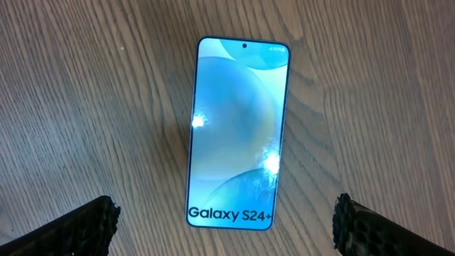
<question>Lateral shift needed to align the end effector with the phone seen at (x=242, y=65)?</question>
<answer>Roughly 0.012 m right for the phone seen at (x=242, y=65).</answer>
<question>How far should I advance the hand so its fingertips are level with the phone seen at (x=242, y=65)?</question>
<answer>Approx. 0.116 m.</answer>
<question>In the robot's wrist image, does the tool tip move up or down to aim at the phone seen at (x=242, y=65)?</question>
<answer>Up, in its own frame.</answer>
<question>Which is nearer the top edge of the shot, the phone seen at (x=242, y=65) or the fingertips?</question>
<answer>The phone seen at (x=242, y=65) is nearer the top of the shot than the fingertips.</answer>
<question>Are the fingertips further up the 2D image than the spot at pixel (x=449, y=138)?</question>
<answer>No.</answer>
